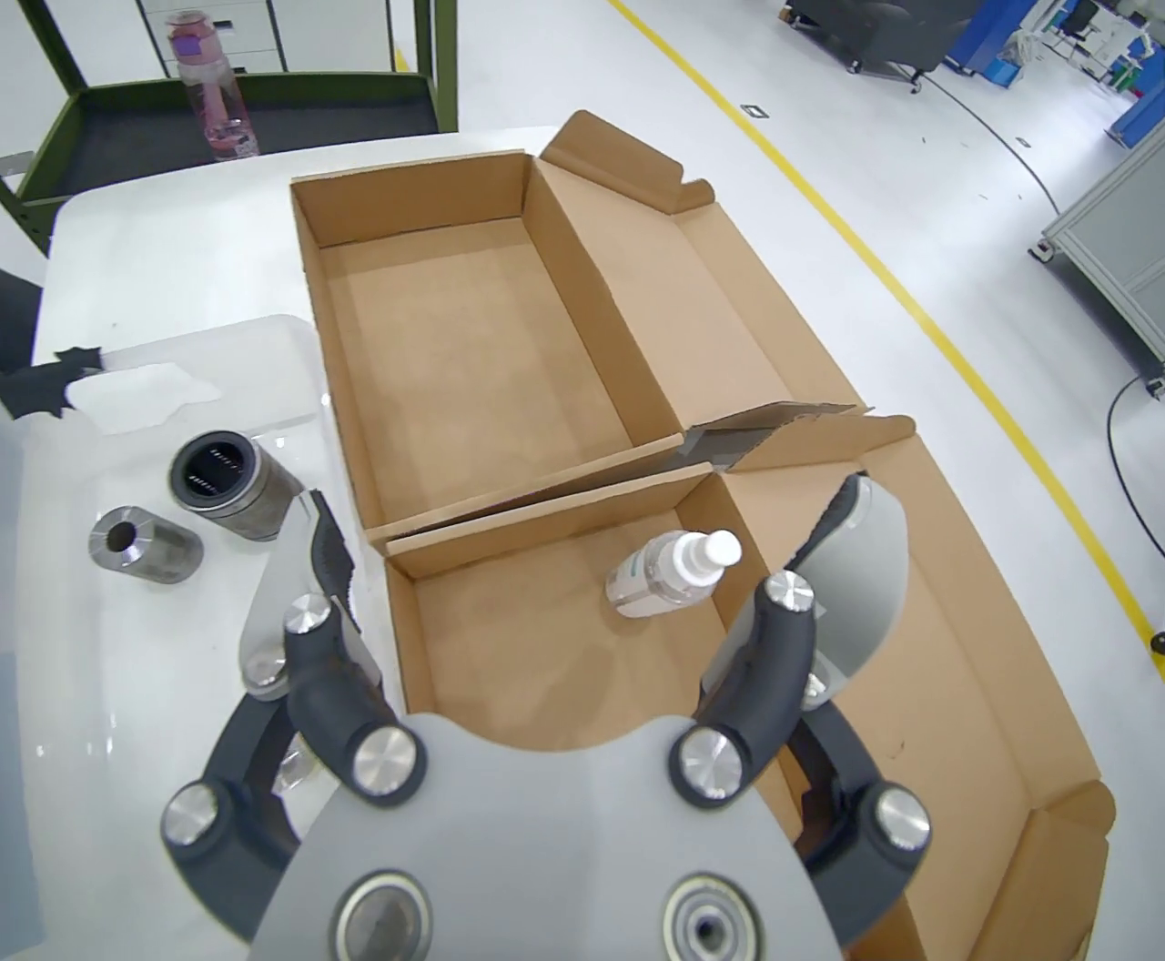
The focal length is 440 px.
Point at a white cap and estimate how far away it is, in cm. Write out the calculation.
Pixel: (723, 550)
Opposite edges: (682, 560), (741, 552)
Apparent size = √((741 - 682)² + (560 - 552)²) = 60 px
True size ≈ 2.7 cm
Depth = focal length · true size / apparent size = 440 · 2.7 / 60 = 19.8 cm
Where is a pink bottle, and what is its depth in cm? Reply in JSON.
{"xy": [212, 92], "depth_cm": 60.6}
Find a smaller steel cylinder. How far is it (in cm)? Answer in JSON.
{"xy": [144, 545], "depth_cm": 23.9}
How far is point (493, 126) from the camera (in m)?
1.586
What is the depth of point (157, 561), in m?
0.251
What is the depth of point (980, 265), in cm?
178.1
